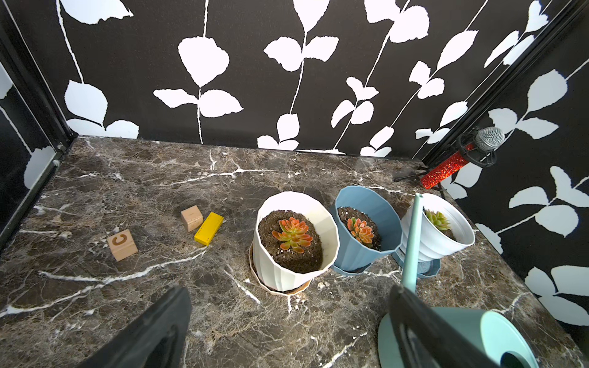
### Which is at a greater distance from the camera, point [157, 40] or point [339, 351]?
Point [157, 40].

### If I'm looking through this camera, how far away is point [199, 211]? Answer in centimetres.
39.9 cm.

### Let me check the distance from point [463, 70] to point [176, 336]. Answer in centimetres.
86.6 cm.

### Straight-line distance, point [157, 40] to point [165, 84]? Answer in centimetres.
8.1 cm.

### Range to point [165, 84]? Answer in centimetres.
45.8 cm.

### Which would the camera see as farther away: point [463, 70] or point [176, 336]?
Point [463, 70].

